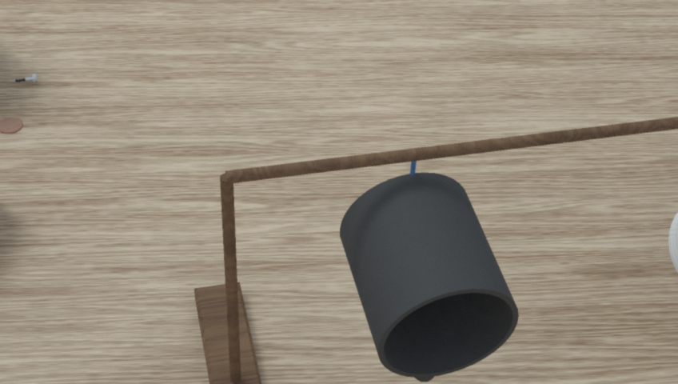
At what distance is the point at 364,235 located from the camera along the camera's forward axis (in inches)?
20.93

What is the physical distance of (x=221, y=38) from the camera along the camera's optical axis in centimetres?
91.1

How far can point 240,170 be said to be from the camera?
1.685ft

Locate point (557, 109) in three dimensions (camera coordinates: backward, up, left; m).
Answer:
(-0.853, 0.068, -0.179)

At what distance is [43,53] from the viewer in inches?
34.79

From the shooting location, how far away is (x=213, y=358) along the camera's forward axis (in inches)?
24.92

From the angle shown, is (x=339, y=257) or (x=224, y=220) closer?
(x=224, y=220)

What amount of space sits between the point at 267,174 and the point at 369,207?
2.29 inches

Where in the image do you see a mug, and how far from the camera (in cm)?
[420, 265], 50.3 cm

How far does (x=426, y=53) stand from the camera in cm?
90.6

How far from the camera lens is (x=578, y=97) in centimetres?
86.6

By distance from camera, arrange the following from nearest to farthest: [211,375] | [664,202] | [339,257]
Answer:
[211,375]
[339,257]
[664,202]

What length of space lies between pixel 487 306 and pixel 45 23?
0.54 metres

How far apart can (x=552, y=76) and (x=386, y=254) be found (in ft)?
1.39

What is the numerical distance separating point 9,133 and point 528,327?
41.9 centimetres

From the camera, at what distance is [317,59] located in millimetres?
892

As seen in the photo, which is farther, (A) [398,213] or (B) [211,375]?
(B) [211,375]

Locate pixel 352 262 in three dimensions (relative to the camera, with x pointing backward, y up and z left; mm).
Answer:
(-540, -36, -7)
